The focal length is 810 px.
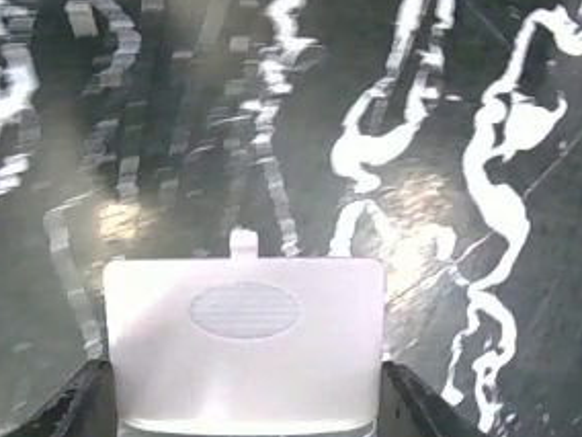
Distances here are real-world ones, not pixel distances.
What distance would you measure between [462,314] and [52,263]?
14.7 cm

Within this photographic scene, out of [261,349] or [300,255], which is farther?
[300,255]

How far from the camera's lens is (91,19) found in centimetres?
25.8

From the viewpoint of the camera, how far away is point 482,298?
0.872 feet

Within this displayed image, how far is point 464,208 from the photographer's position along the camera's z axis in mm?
257

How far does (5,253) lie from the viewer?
0.963ft

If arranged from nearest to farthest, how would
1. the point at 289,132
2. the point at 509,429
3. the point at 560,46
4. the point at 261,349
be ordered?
the point at 261,349 < the point at 560,46 < the point at 289,132 < the point at 509,429

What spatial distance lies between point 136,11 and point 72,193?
0.222 feet

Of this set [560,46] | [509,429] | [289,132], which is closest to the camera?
[560,46]

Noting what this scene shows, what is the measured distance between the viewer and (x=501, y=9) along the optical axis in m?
0.236

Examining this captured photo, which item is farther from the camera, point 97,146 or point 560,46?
point 97,146

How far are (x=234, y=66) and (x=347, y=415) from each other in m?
0.139

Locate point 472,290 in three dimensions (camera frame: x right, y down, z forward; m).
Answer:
(0.060, 0.024, 0.266)

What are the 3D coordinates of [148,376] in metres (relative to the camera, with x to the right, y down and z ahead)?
(-0.026, 0.029, 0.144)

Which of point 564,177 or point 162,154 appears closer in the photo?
point 564,177

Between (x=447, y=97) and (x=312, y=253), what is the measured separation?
0.067m

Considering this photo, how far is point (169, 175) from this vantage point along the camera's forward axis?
27.1 centimetres

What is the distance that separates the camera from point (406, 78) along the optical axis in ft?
0.811

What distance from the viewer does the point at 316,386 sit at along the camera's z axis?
0.479 ft

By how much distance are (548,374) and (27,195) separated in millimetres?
191

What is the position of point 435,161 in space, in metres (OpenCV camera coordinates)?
(0.045, -0.017, 0.254)

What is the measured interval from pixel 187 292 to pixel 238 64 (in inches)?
5.11

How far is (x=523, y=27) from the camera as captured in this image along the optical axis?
23.7cm
